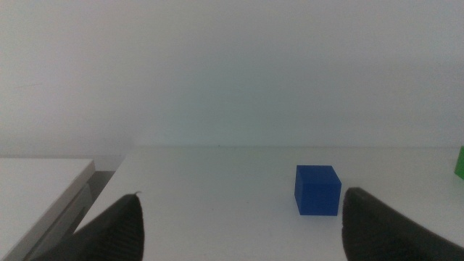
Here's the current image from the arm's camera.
The blue cube: still ahead of the fingertips after they advance 10 centimetres in the direction they face? Write 1 for yes and 0 for no. -> 1
Side of the blue cube with respect to the end effector: left or right? -> right
